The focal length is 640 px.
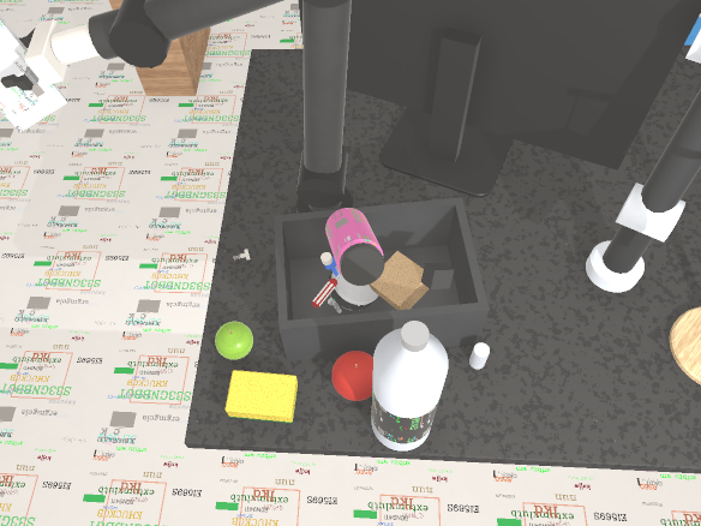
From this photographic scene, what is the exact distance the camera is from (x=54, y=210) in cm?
216.3

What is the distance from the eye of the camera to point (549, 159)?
1212 millimetres

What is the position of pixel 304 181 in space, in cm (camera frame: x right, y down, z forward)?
(-7.5, -13.0, 101.6)

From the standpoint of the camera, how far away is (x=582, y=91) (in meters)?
0.988

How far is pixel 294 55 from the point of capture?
54.17 inches

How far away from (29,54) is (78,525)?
1279 millimetres

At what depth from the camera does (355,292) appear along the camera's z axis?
1019mm

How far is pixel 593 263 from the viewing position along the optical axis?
1.056 meters

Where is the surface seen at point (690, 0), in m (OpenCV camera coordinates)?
(0.421, -0.326, 0.814)

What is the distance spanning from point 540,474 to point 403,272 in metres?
0.972

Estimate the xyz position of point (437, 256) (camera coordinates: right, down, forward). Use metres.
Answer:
(0.148, -0.011, 1.103)

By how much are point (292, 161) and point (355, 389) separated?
495 millimetres

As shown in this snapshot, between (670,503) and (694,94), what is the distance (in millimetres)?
1010

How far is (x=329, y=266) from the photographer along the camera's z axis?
3.371ft

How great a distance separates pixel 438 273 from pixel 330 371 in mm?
230

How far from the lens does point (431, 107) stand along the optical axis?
1.146 meters

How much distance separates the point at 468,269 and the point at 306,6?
1.449 ft

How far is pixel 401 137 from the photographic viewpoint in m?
1.235
